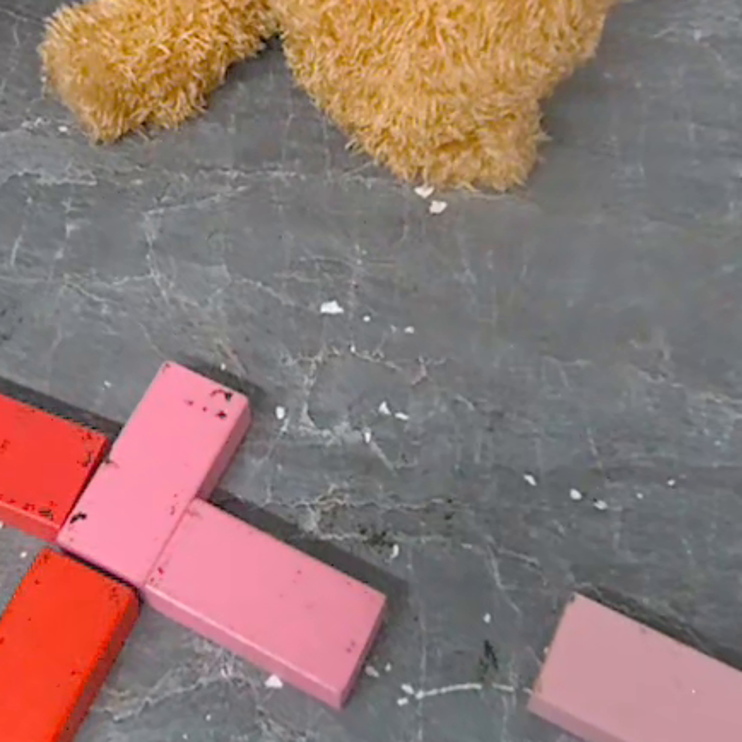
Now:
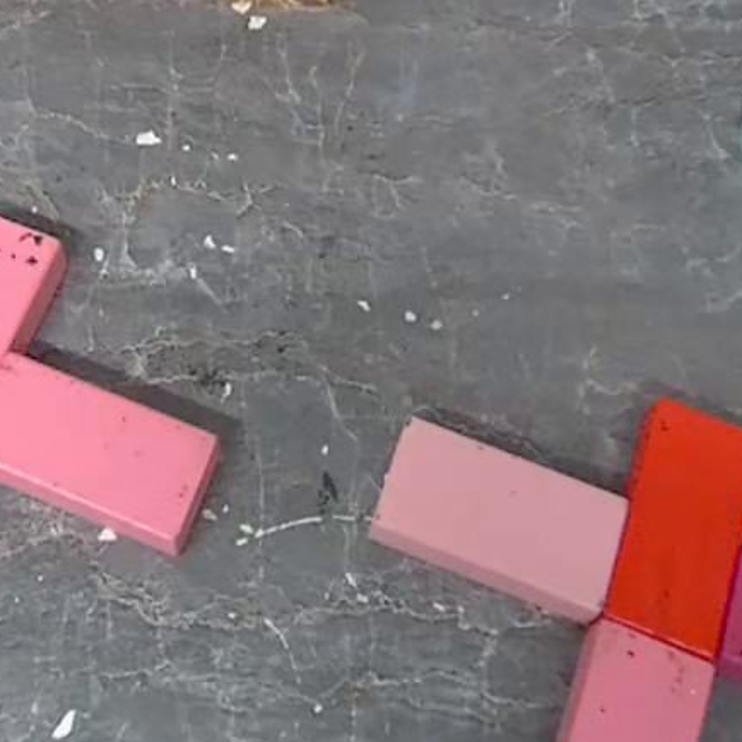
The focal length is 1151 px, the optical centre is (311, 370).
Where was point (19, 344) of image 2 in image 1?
[204, 491]
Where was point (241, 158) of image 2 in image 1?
[418, 331]
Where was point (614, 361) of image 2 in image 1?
out of view
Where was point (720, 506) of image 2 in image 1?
out of view
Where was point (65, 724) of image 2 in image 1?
out of view
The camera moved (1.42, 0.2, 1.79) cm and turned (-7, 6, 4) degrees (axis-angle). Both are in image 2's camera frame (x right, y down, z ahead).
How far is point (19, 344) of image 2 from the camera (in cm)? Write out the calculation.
Match in image 1: (204, 491)
Lens distortion: small, but non-square pixels can throw off triangulation
Depth by eye: about 30.5 cm
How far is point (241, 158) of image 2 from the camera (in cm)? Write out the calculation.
Match in image 1: (418, 331)
Lens distortion: small, but non-square pixels can throw off triangulation
Depth by eye: about 34.0 cm
